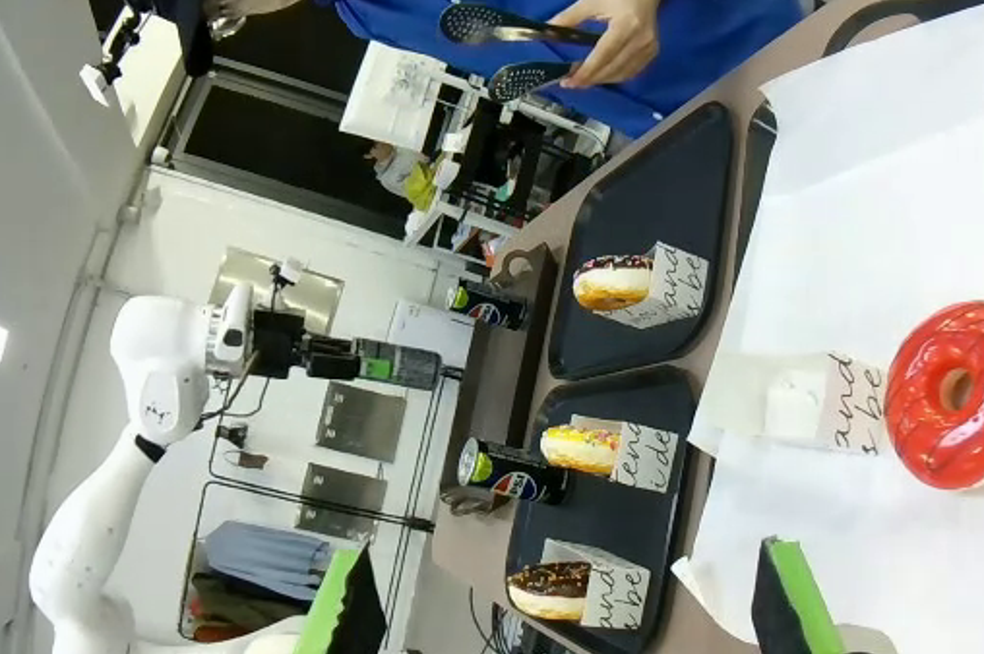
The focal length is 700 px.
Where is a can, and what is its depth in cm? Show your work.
Pixel: (491, 465)
Endpoints: (459, 459), (562, 484)
Size in the image = √((562 - 459)² + (484 - 459)²) = 106 px
Real size ≈ 11.5 cm
Depth = focal length · real size / size in the image = 700 · 11.5 / 106 = 75.9 cm
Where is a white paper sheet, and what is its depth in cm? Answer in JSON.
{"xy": [938, 169], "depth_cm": 37.1}
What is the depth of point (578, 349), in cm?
82.4
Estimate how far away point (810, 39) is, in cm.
52.4
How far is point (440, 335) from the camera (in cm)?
376.4
